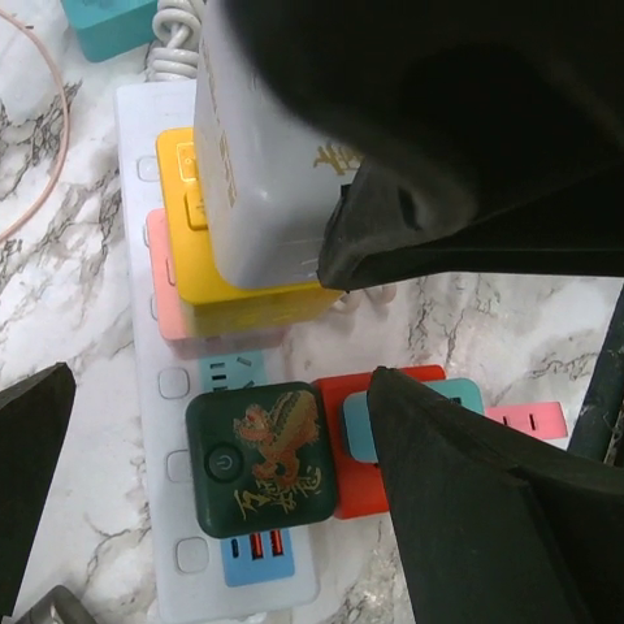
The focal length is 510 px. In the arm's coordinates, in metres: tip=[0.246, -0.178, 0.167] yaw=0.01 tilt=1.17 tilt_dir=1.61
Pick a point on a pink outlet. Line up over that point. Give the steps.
Pink outlet: pixel (542, 421)
Going straight down, the gripper lands at: (239, 407)
Error right in the image ≈ 0.132 m
Error up in the image ≈ -0.005 m
Image right, in the arm's axes = (cos(yaw), sin(yaw)) = (cos(0.01), sin(0.01)) = (1.000, 0.010)
Image up, in the arm's axes = (-sin(yaw), cos(yaw)) = (-0.010, 1.000)
Move = error right × image right + error up × image up = 0.132 × (1.000, 0.010) + (-0.005) × (-0.010, 1.000) = (0.132, -0.004) m
Goal = tip + move = (0.246, -0.178) + (0.132, -0.004) = (0.378, -0.182) m
Length of the move = √(0.132² + (-0.004)²) = 0.132 m
Lined up before the move (within 0.02 m)? 0.132 ≥ 0.02, so no
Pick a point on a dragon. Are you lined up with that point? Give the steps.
Dragon: pixel (282, 429)
Going straight down, the gripper lands at: (239, 407)
Error right in the image ≈ 0.018 m
Error up in the image ≈ -0.009 m
Image right, in the arm's axes = (cos(yaw), sin(yaw)) = (cos(0.01), sin(0.01)) = (1.000, 0.010)
Image up, in the arm's axes = (-sin(yaw), cos(yaw)) = (-0.010, 1.000)
Move = error right × image right + error up × image up = 0.018 × (1.000, 0.010) + (-0.009) × (-0.010, 1.000) = (0.018, -0.009) m
Goal = tip + move = (0.246, -0.178) + (0.018, -0.009) = (0.264, -0.187) m
Length of the move = √(0.018² + (-0.009)²) = 0.02012 m
Lined up (within 0.02 m)? 0.02012 ≥ 0.02, so no
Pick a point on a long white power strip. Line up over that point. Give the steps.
Long white power strip: pixel (193, 590)
Going straight down, the gripper lands at: (239, 407)
Error right in the image ≈ -0.027 m
Error up in the image ≈ -0.080 m
Image right, in the arm's axes = (cos(yaw), sin(yaw)) = (cos(0.01), sin(0.01)) = (1.000, 0.010)
Image up, in the arm's axes = (-sin(yaw), cos(yaw)) = (-0.010, 1.000)
Move = error right × image right + error up × image up = -0.027 × (1.000, 0.010) + (-0.080) × (-0.010, 1.000) = (-0.026, -0.080) m
Goal = tip + move = (0.246, -0.178) + (-0.026, -0.080) = (0.220, -0.258) m
Length of the move = √((-0.026)² + (-0.080)²) = 0.084 m
Lined up before the move (within 0.02 m)? 0.084 ≥ 0.02, so no
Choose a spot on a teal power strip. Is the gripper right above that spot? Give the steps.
Teal power strip: pixel (112, 26)
Going straight down, the gripper lands at: (239, 407)
Error right in the image ≈ -0.089 m
Error up in the image ≈ 0.259 m
Image right, in the arm's axes = (cos(yaw), sin(yaw)) = (cos(0.01), sin(0.01)) = (1.000, 0.010)
Image up, in the arm's axes = (-sin(yaw), cos(yaw)) = (-0.010, 1.000)
Move = error right × image right + error up × image up = -0.089 × (1.000, 0.010) + 0.259 × (-0.010, 1.000) = (-0.092, 0.258) m
Goal = tip + move = (0.246, -0.178) + (-0.092, 0.258) = (0.154, 0.080) m
Length of the move = √((-0.092)² + 0.258²) = 0.274 m
Lined up (within 0.02 m)? 0.274 ≥ 0.02, so no
